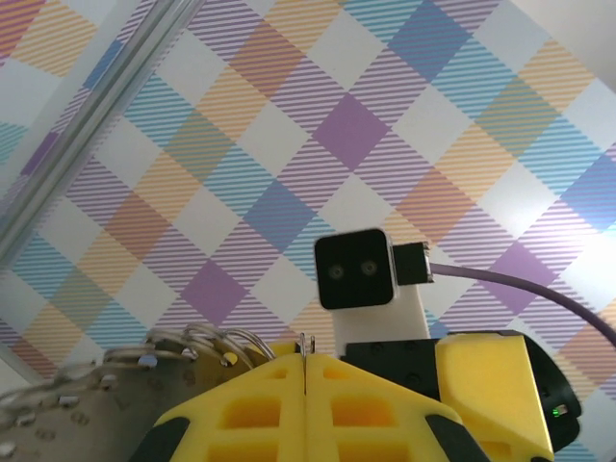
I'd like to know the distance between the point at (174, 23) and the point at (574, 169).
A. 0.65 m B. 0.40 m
A.
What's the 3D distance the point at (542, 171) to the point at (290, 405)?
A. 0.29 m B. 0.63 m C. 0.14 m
B.
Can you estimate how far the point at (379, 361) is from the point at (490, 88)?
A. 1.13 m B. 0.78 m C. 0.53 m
C.
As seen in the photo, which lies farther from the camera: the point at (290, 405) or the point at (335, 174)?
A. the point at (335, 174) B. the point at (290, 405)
A.
